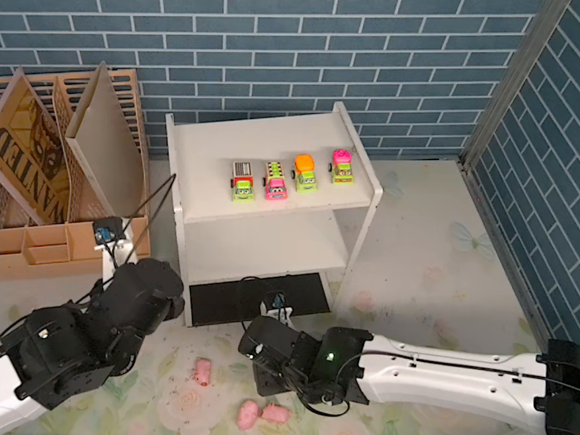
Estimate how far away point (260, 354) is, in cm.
62.3
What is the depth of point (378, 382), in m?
0.533
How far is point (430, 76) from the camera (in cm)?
109.2
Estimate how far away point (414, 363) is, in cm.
52.3
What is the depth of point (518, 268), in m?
1.089
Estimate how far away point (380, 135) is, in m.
1.228
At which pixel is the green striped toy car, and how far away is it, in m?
(276, 189), 0.684 m
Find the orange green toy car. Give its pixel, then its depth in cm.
(303, 173), 69.7 cm
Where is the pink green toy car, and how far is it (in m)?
(340, 165), 0.707 m
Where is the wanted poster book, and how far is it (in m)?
(21, 139), 0.945 m
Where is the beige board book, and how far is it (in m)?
(100, 133), 0.978 m
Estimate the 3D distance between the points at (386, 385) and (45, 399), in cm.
35.3
